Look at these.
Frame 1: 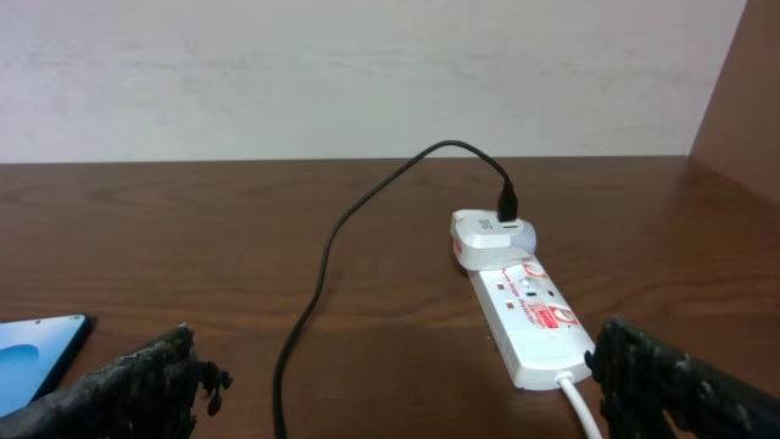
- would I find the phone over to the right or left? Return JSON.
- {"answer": "left"}
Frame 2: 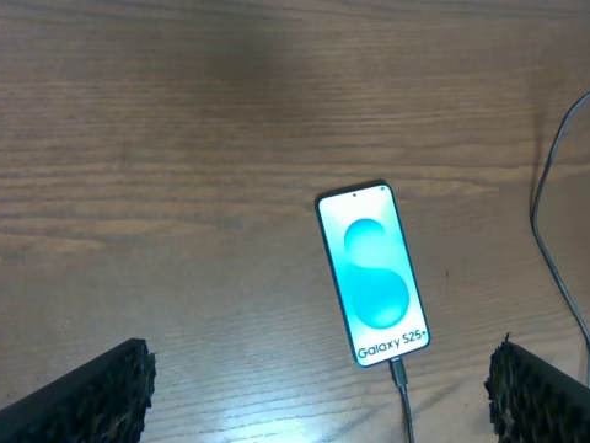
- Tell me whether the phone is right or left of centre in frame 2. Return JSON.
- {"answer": "right"}
